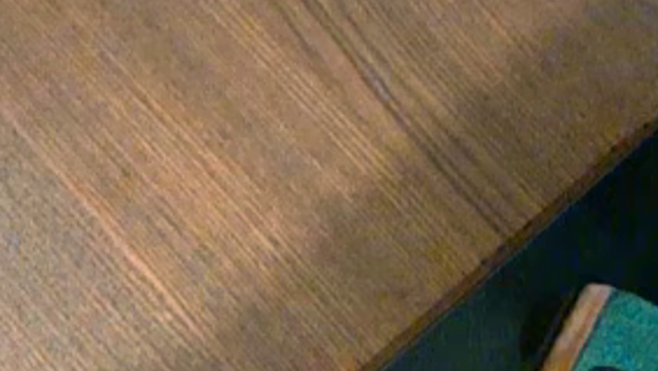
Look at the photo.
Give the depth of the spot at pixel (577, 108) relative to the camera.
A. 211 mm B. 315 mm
B. 315 mm
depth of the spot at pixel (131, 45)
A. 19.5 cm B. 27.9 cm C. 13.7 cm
B. 27.9 cm
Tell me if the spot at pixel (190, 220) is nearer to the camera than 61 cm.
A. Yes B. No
A. Yes
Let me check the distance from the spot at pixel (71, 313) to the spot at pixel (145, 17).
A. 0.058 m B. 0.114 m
B. 0.114 m
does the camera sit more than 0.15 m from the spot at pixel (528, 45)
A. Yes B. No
A. Yes
